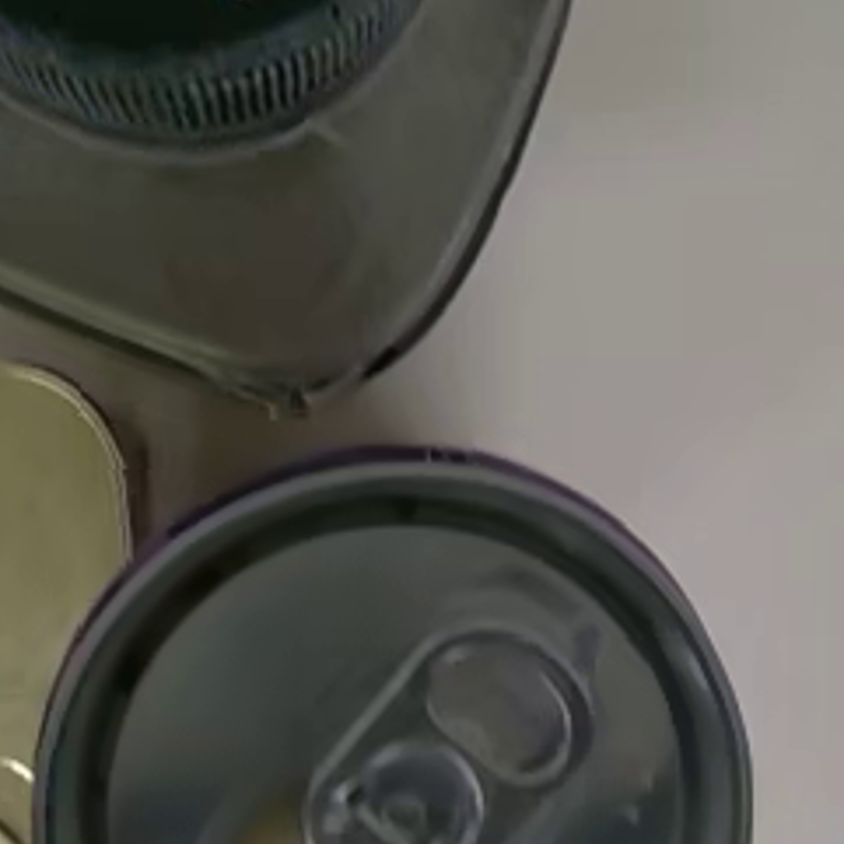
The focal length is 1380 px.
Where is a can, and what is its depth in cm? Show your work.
Pixel: (400, 800)
Endpoints: (40, 803), (747, 803)
Size in pixels = 747 - 40 = 707 px
True size ≈ 5.5 cm
Distance from the camera = focal length × true size / size in pixels = 1380 × 5.5 / 707 = 10.7 cm
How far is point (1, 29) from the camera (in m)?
0.09
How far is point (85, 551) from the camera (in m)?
0.20
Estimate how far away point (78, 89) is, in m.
0.09
